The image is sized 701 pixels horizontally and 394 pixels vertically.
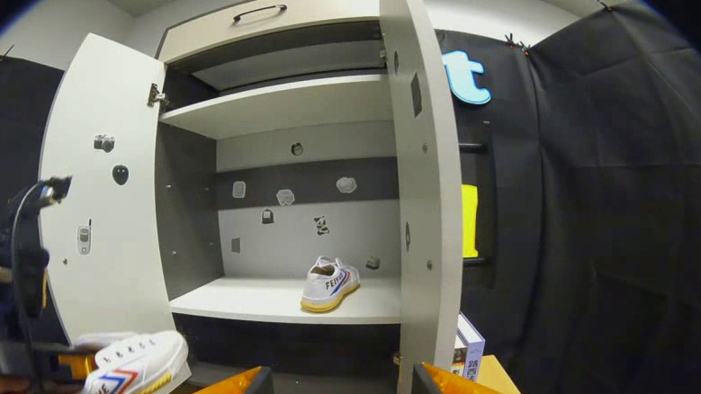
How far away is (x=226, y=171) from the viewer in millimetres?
769

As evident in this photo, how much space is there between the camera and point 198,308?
0.465 m

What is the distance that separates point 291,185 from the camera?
747mm

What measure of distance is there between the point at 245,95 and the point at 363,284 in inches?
20.52

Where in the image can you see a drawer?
(266, 10)

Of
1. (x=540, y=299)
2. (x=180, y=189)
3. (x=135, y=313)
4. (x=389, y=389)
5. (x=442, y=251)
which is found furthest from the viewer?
(x=540, y=299)

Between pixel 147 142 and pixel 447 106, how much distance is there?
1.787 ft

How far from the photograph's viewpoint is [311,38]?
532 mm

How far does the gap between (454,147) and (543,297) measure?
1110mm

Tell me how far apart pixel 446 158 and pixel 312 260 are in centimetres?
60.7

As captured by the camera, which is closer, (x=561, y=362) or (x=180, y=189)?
(x=180, y=189)

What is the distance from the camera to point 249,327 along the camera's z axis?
736 millimetres

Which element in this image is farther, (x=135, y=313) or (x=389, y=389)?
(x=389, y=389)

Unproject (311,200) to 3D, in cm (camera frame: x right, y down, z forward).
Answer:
(-10.0, 0.8, 73.7)

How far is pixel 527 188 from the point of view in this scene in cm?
97.9

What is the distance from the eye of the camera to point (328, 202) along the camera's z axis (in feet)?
2.402

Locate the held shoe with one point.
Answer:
[127,374]

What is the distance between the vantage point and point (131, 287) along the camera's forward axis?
375mm

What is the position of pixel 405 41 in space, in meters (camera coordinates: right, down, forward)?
(0.055, -0.178, 0.244)
